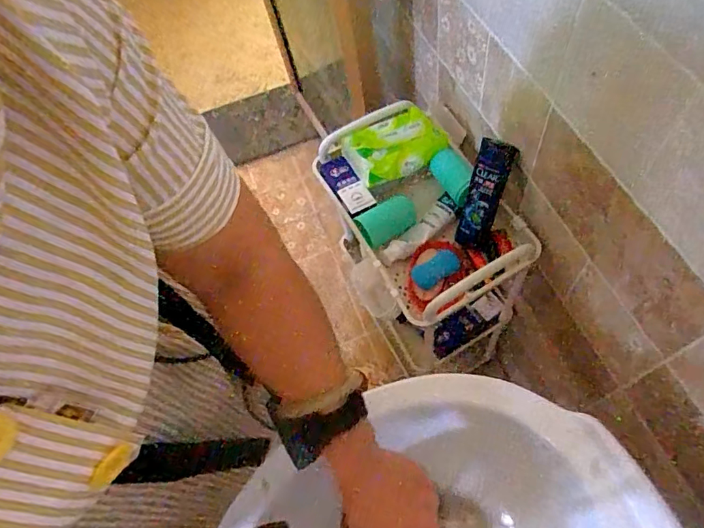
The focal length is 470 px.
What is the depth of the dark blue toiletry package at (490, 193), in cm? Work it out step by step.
Endpoints: (502, 141), (471, 248)
Actual size ≈ 17.4 cm
Apparent size = √((502 − 471)² + (248 − 141)²) = 111 px
Depth = focal length × actual size ÷ apparent size = 470 × 17.4 ÷ 111 = 73.7 cm
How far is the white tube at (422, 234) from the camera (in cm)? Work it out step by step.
Endpoints: (384, 263), (454, 202)
Actual size ≈ 15.4 cm
Apparent size = √((454 − 384)² + (263 − 202)²) = 93 px
Depth = focal length × actual size ÷ apparent size = 470 × 15.4 ÷ 93 = 77.8 cm
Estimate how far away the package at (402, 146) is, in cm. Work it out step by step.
Endpoints: (354, 168), (443, 130)
Actual size ≈ 16.3 cm
Apparent size = √((443 − 354)² + (168 − 130)²) = 97 px
Depth = focal length × actual size ÷ apparent size = 470 × 16.3 ÷ 97 = 79.0 cm
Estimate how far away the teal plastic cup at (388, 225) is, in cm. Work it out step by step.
Endpoints: (362, 235), (414, 205)
Actual size ≈ 9.7 cm
Apparent size = √((414 − 362)² + (235 − 205)²) = 60 px
Depth = focal length × actual size ÷ apparent size = 470 × 9.7 ÷ 60 = 76.0 cm
